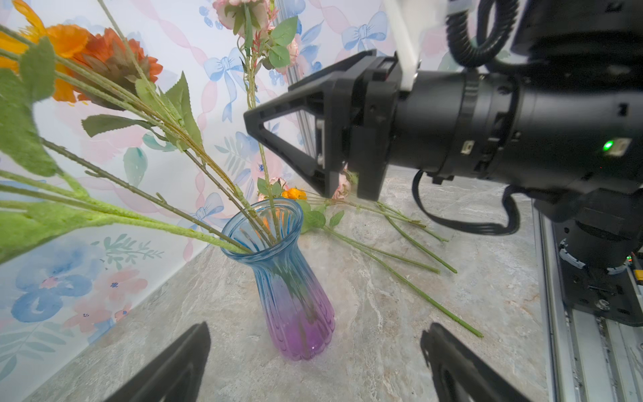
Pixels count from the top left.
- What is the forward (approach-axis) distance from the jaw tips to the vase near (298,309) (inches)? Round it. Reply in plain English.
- To be level with the vase near (298,309), the gripper must still advance 6in.
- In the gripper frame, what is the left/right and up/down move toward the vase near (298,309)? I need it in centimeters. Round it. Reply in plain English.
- To center the vase near (298,309) on the tool axis, the gripper moves 2cm to the left and 16cm down.
